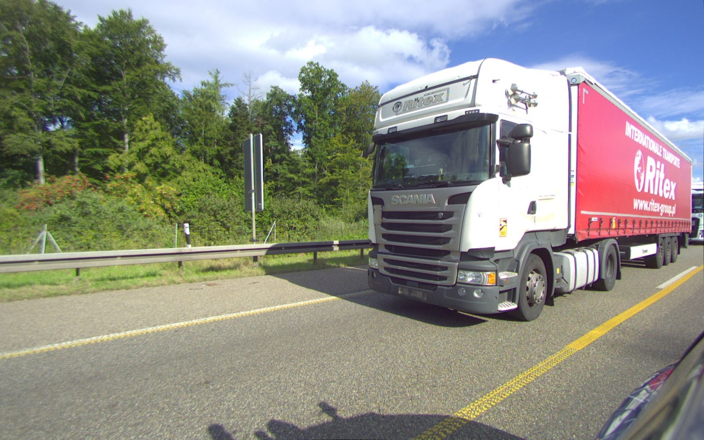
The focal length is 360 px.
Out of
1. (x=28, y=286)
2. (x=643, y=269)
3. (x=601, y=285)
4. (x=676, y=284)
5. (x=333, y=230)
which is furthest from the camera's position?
(x=333, y=230)

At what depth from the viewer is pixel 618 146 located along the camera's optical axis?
25.4 ft

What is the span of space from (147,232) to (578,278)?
1472 cm

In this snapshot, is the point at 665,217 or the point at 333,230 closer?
the point at 665,217

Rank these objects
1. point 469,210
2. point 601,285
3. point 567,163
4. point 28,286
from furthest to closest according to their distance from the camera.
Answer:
point 601,285 > point 28,286 > point 567,163 > point 469,210

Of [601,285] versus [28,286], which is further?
[601,285]

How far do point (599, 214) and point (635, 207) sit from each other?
2.61 meters

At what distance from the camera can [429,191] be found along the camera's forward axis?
5.23 meters

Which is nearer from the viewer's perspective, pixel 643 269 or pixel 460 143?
pixel 460 143

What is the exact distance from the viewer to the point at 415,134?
22.6 feet

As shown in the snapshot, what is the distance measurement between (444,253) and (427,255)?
1.02ft

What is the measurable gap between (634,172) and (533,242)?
18.1 ft

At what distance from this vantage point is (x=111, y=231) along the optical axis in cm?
1395

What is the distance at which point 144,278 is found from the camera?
8151 mm

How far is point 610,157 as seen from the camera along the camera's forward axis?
289 inches

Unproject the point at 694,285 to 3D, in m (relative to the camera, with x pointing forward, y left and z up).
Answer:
(8.07, -7.70, -1.50)

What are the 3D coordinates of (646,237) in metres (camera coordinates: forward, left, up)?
(11.32, -9.32, -0.65)

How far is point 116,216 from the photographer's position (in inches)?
579

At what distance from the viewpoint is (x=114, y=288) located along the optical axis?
24.0 feet

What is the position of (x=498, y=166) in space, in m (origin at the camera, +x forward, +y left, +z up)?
(4.76, -1.97, 0.62)

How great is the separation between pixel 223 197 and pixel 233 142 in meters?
46.6

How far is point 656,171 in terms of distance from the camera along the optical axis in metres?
10.1

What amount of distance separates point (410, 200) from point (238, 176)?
59116 mm
